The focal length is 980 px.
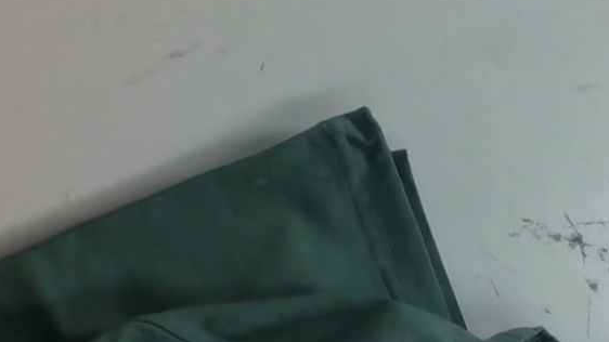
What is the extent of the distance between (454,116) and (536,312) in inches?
3.73

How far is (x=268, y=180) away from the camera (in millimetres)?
387

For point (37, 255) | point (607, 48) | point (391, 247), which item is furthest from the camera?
point (607, 48)

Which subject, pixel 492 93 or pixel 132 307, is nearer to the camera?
pixel 132 307

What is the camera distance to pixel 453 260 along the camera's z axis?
0.415m

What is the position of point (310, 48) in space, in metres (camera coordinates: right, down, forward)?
(0.003, -0.052, 0.423)

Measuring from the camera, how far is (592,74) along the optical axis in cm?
46.3

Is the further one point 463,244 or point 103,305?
point 463,244

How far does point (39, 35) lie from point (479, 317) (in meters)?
0.206

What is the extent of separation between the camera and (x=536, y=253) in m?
0.428

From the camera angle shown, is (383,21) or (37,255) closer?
(37,255)

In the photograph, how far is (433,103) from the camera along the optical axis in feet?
1.422

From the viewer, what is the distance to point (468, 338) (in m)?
0.370

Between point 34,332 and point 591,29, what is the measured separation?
0.288m

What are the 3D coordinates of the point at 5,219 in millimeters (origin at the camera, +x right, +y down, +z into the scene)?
(-105, 18, 369)

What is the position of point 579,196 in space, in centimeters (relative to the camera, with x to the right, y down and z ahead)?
(12.7, 1.1, 44.3)

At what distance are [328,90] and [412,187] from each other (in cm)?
5.4

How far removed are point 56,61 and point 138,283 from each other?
9.0 cm

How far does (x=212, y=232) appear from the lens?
1.239ft

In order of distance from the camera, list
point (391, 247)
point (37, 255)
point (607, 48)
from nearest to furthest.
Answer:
point (37, 255) → point (391, 247) → point (607, 48)

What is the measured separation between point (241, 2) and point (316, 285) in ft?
0.403

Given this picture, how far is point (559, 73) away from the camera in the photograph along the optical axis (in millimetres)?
458

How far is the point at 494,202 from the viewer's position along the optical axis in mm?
429
